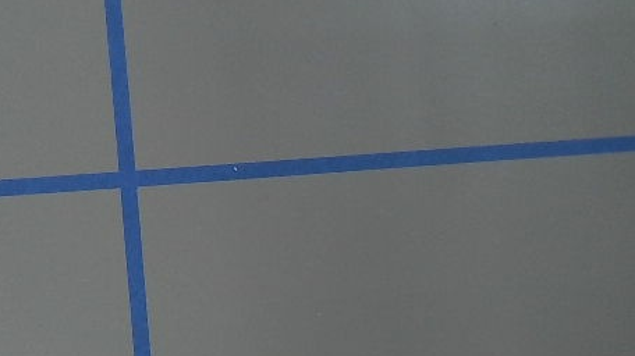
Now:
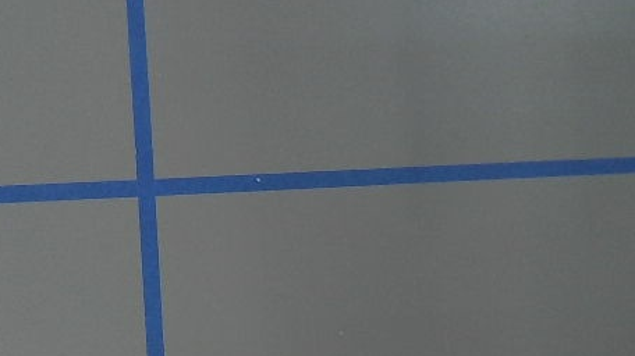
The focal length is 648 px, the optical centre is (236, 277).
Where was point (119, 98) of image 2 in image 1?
[99, 93]
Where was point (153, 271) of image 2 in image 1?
[137, 259]
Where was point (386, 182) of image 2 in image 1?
[360, 168]
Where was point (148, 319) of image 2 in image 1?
[133, 305]
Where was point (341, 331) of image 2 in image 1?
[320, 313]
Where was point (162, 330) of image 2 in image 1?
[146, 315]
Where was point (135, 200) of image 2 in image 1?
[117, 191]
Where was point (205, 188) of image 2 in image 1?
[185, 178]
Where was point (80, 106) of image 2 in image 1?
[62, 102]
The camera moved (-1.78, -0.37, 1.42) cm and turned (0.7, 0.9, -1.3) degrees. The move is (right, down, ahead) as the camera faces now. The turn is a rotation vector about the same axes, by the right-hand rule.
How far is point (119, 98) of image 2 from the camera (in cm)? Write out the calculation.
Match in image 1: (99, 93)
Lens distortion: small
With the camera's turn undone = (99, 93) rotated by (-0.7, -0.9, 1.3) degrees = (93, 98)
Parallax in x = 93 - 119 = -26 px
Pixels from centre = 93 - 236 = -143 px
Depth = (focal length · move right - pixels from centre · move ahead) / parallax = (648 · (-1.78) - (-143) · 1.42) / (-26) = (-1153.44 - (-203.06)) / (-26) = -950.38 / (-26) = 36.6 cm
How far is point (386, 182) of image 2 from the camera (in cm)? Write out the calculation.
Match in image 1: (360, 168)
Lens distortion: small
With the camera's turn undone = (360, 168) rotated by (-0.7, -0.9, 1.3) degrees = (352, 179)
Parallax in x = 352 - 386 = -34 px
Pixels from centre = 352 - 236 = 116 px
Depth = (focal length · move right - pixels from centre · move ahead) / parallax = (648 · (-1.78) - 116 · 1.42) / (-34) = (-1153.44 - 164.72) / (-34) = -1318.16 / (-34) = 38.8 cm
